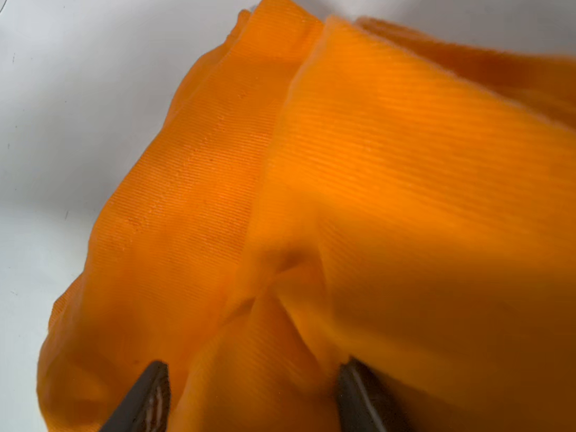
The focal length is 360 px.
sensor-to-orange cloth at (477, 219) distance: 3 in
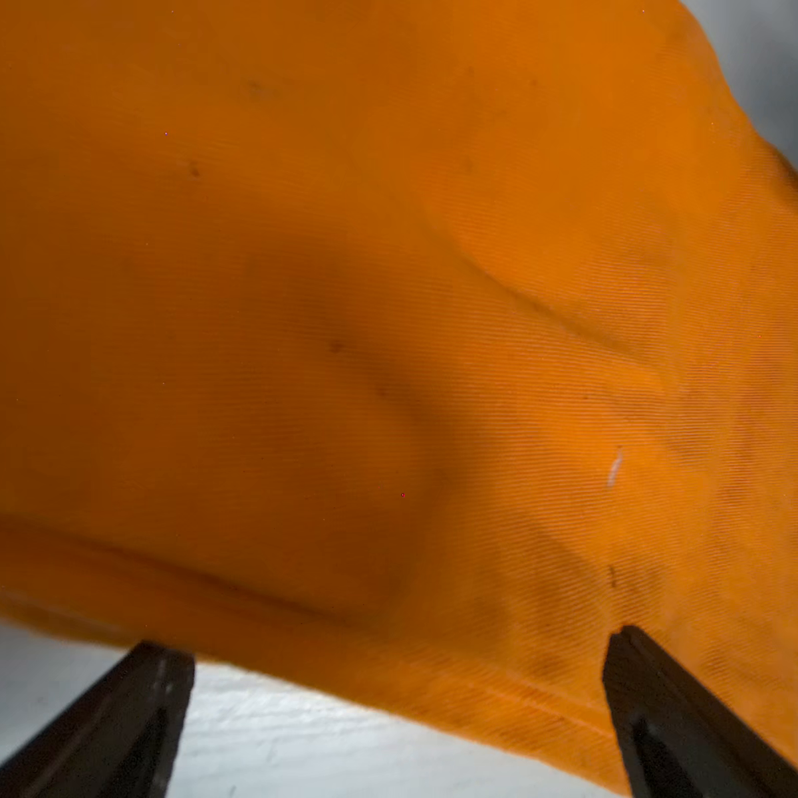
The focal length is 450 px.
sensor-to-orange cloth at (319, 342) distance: 4 in
